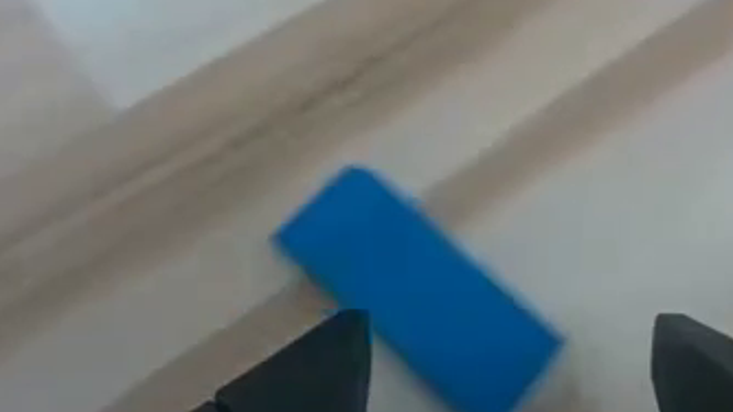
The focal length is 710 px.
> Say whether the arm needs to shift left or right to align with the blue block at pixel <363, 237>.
left
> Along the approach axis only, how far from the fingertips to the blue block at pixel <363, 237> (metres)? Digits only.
0.021
